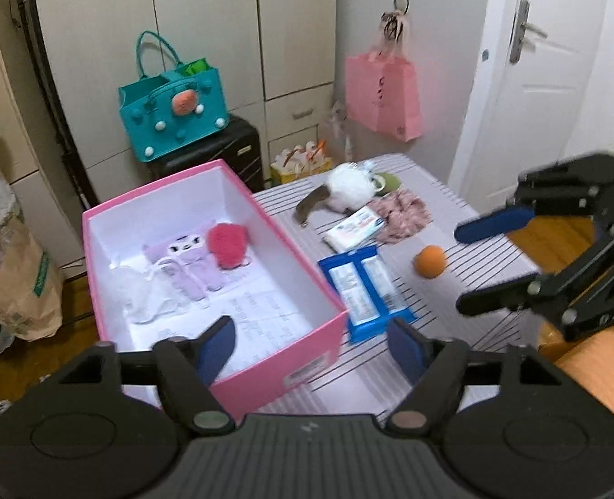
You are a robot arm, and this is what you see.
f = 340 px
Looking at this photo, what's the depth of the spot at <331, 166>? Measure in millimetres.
1453
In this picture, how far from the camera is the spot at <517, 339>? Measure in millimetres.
367
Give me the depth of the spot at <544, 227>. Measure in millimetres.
1424
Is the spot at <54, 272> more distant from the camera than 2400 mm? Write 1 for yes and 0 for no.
0
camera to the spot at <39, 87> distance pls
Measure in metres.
0.812
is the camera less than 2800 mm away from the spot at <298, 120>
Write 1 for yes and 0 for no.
1
